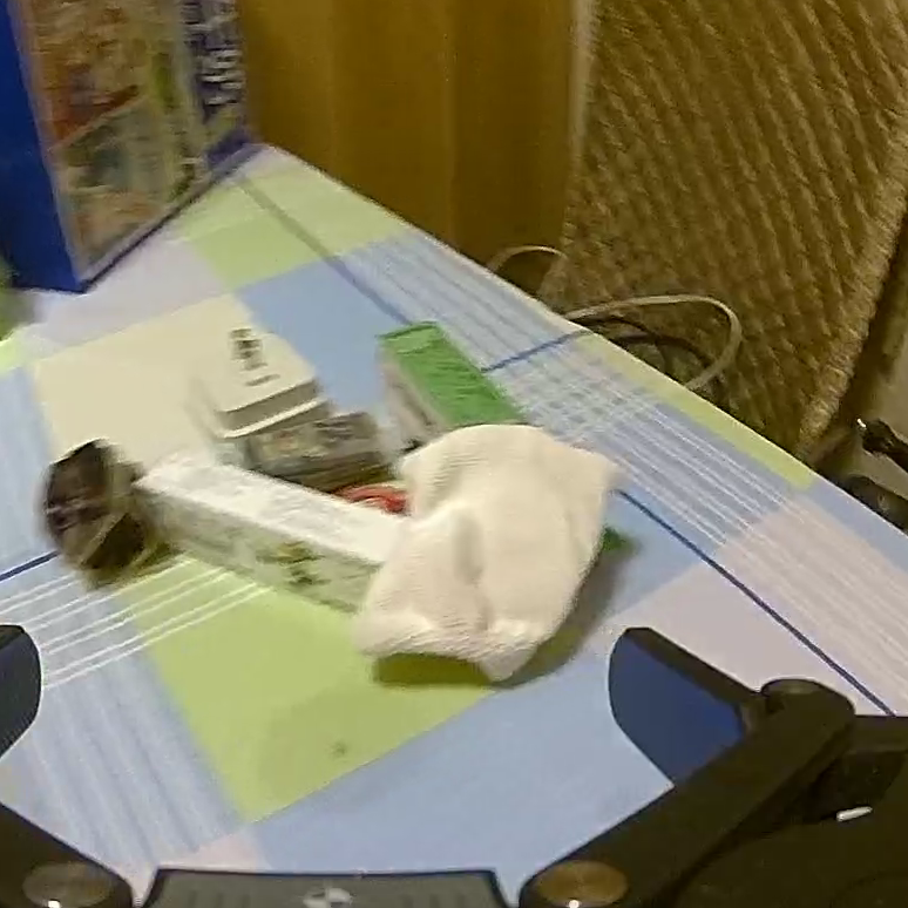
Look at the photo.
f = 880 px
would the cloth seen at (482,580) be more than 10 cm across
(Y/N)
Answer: N.
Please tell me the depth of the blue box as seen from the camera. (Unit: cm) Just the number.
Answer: 56.4
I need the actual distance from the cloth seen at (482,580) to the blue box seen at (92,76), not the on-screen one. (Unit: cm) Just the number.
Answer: 45.0
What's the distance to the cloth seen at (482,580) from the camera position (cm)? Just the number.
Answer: 30.8
